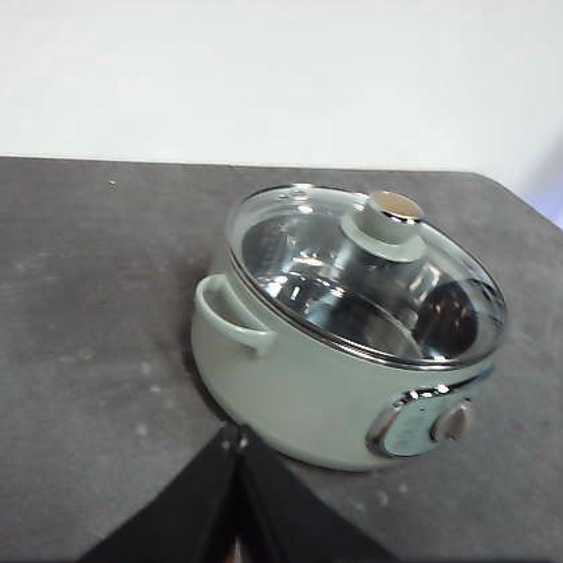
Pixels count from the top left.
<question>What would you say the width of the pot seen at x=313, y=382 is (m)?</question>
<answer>0.213</answer>
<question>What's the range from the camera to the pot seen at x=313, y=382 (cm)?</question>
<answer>42.3</answer>
